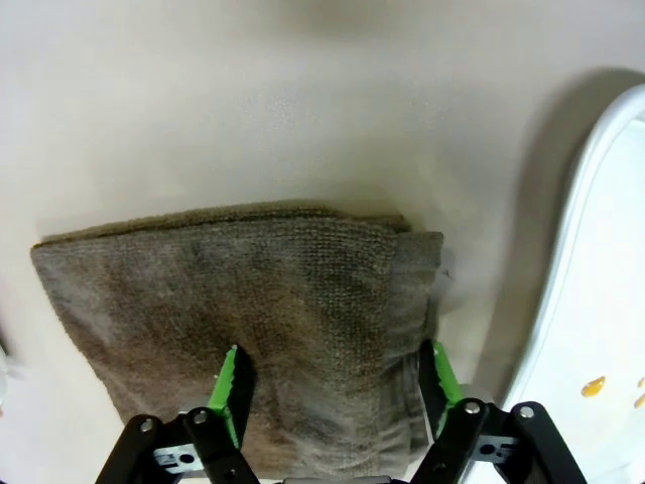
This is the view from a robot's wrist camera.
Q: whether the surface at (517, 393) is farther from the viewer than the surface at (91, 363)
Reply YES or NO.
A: NO
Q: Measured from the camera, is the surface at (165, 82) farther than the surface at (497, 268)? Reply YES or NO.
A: NO
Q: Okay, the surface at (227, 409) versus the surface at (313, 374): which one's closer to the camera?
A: surface at (227, 409)
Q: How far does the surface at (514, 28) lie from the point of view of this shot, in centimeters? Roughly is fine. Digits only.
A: 9
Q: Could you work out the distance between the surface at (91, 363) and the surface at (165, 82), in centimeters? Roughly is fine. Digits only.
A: 14
